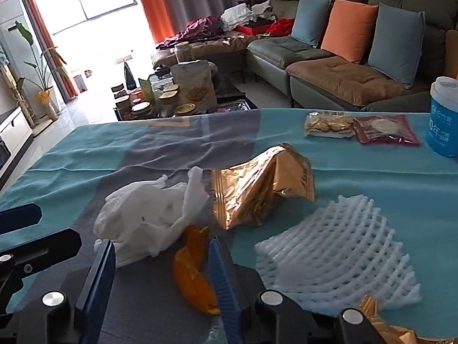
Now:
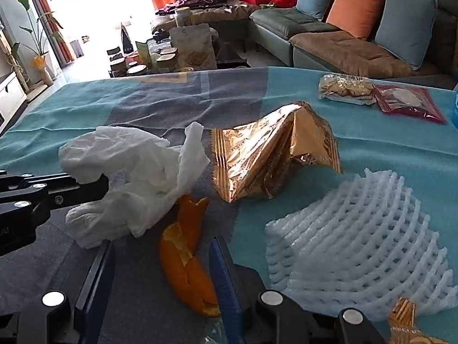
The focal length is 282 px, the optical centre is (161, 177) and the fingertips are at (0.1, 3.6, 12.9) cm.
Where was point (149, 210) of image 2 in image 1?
[161, 236]
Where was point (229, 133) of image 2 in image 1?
[226, 173]
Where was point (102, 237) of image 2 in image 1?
[126, 257]
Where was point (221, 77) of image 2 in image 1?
[219, 121]
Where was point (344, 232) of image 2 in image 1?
[316, 247]
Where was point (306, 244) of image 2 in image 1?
[284, 258]
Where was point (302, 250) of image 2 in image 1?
[281, 263]
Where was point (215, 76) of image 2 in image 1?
[215, 119]
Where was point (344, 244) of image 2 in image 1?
[316, 256]
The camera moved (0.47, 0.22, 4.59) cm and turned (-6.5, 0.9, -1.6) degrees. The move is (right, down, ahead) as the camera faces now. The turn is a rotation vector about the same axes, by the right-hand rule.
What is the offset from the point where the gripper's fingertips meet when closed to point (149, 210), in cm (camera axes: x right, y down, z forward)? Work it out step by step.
In image 1: (161, 236)
Lens distortion: small
Corrected for the turn = (161, 236) rotated by (6.5, -0.9, 1.6) degrees = (155, 203)
Shift in y = 203 - 210 = -7 px, too small to triangulate
Depth by eye: about 16.0 cm
Right of the camera = (x - centre x) * depth / focal length = (149 - 161) * 16.0 / 282 = -0.7 cm
Down from the camera = (y - centre y) * depth / focal length = (210 - 177) * 16.0 / 282 = 1.9 cm
From the fingertips = (right, down, depth) - fingertips = (-0.7, 1.9, 16.0) - (0.1, 3.6, 12.9) = (-0.8, -1.7, 3.1) cm
Between the fingers? no
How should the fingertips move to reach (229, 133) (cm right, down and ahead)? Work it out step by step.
In image 1: (226, 173)
Lens distortion: small
Corrected for the turn = (226, 173) rotated by (6.5, -0.9, 1.6) degrees = (222, 143)
Shift in y = 143 - 133 = 10 px
Pixels from centre = 143 - 177 = -34 px
Depth = (focal length * move down - pixels from centre * move ahead) / shift = (282 * 0.22 - (-34) * 4.59) / 10 = (62.04 - (-156.06)) / 10 = 218.1 / 10 = 21.8 cm
Right of the camera: about 5.5 cm
Down from the camera: about -3.5 cm
From the fingertips = (right, down, depth) - fingertips = (5.5, -3.5, 21.8) - (0.1, 3.6, 12.9) = (5.4, -7.1, 8.9) cm
Between the fingers? no
